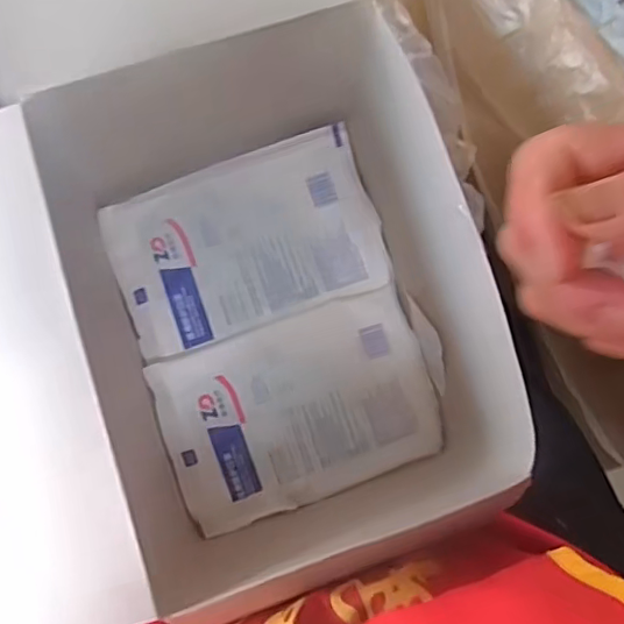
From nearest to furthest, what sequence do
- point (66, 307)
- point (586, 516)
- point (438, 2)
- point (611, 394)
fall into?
point (66, 307)
point (586, 516)
point (611, 394)
point (438, 2)

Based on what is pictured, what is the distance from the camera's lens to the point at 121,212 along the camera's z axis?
483 mm

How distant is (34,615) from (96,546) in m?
0.052

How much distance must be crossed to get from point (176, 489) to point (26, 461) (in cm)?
14.6

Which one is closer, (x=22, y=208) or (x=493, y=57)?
(x=22, y=208)

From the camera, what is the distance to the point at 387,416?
0.483 meters

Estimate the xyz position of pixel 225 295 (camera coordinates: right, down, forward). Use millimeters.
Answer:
(-64, -12, 484)

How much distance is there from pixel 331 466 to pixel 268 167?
22.4cm

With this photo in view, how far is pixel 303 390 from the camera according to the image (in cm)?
47.3

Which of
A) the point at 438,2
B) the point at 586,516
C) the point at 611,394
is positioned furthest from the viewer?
the point at 438,2

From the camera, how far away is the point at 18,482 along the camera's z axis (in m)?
0.339

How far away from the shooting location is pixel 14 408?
0.341 m

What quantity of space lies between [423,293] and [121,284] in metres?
0.218

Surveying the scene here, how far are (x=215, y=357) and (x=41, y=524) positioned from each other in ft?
0.545

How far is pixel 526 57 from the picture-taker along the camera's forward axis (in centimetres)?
62.0

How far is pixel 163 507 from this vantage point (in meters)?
0.467

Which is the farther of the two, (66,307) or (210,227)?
(210,227)

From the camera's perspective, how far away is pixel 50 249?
32.5cm

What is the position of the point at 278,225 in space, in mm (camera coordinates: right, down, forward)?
(-25, -65, 491)

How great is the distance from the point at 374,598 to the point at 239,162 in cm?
31.1

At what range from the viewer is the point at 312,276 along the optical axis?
491 millimetres

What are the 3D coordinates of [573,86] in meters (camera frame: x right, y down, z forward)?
(0.234, -0.202, 0.591)
